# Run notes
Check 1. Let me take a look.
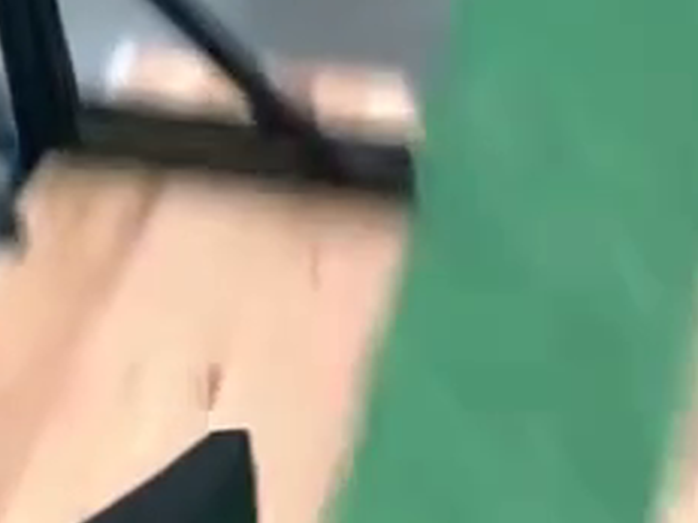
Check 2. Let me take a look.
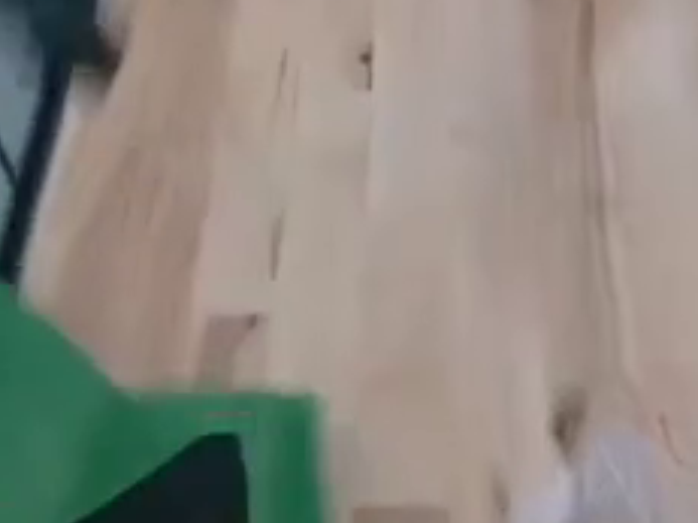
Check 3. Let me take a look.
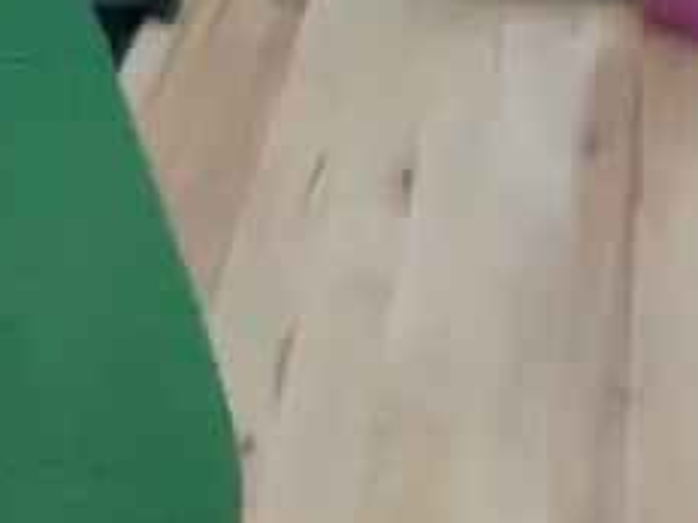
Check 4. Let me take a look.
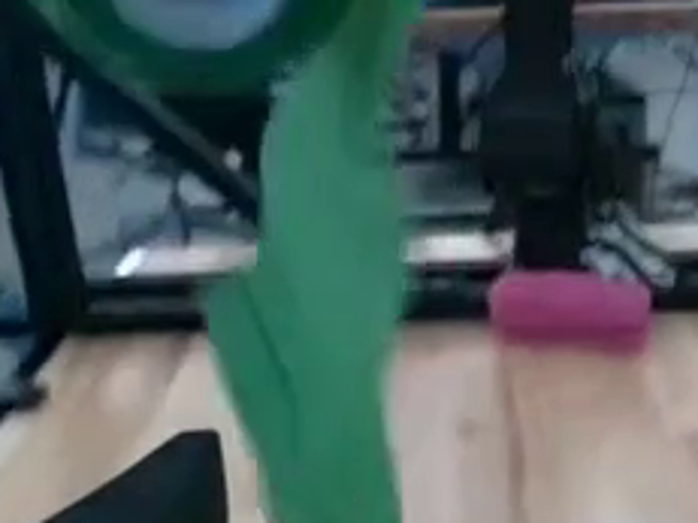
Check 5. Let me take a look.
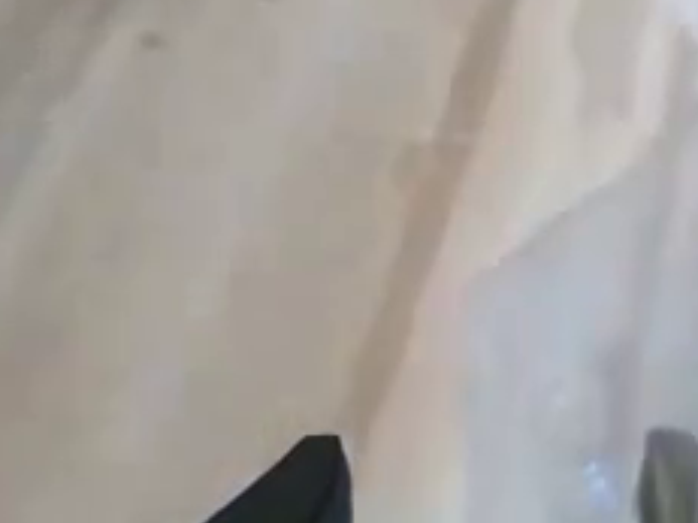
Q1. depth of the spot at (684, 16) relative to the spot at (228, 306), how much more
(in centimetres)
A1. 20.7 centimetres

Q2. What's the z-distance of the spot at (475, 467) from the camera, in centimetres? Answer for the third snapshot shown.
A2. 45.7 centimetres

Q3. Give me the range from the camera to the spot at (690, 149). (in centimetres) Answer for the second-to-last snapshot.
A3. 383.5 centimetres

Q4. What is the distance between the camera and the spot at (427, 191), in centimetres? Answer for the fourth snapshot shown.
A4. 355.1 centimetres

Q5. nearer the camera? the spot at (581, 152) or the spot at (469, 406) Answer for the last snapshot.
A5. the spot at (469, 406)

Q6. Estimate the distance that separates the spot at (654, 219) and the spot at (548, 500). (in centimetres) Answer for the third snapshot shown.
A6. 19.1 centimetres

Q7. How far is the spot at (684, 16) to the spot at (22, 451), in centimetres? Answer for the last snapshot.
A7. 35.3 centimetres

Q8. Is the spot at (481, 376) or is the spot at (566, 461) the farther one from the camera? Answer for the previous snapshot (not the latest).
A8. the spot at (481, 376)

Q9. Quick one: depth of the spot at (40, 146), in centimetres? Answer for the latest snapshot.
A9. 19.9 centimetres

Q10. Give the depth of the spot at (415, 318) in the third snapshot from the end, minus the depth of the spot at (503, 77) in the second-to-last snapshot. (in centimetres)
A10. -15.0 centimetres

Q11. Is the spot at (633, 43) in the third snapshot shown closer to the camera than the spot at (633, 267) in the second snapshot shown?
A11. nope

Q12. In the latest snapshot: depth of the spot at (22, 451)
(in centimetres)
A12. 18.4 centimetres

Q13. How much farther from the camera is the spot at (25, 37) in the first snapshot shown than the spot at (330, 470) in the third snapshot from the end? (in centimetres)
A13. 26.2 centimetres

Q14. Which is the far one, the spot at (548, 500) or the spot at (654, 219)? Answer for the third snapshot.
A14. the spot at (654, 219)

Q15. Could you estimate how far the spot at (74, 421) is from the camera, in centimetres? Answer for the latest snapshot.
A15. 19.3 centimetres

